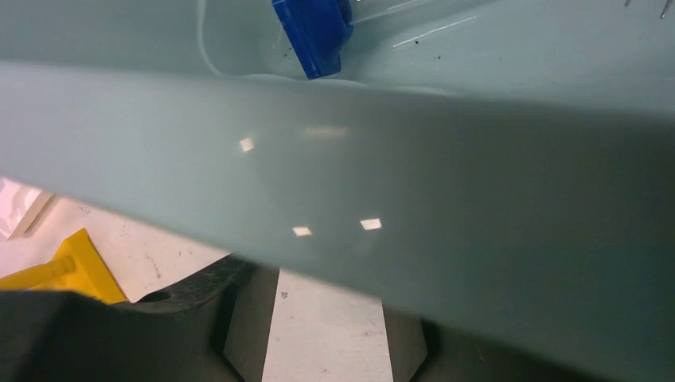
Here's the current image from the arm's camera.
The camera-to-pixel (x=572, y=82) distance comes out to 13.0 cm.
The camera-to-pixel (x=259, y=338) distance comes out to 10.5 cm.
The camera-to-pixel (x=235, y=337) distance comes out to 8.0 cm.
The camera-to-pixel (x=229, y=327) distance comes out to 7.5 cm.
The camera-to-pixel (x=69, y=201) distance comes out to 28.4 cm.
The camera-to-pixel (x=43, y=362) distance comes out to 3.2 cm.
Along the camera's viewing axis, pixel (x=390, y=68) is 15.7 cm out.
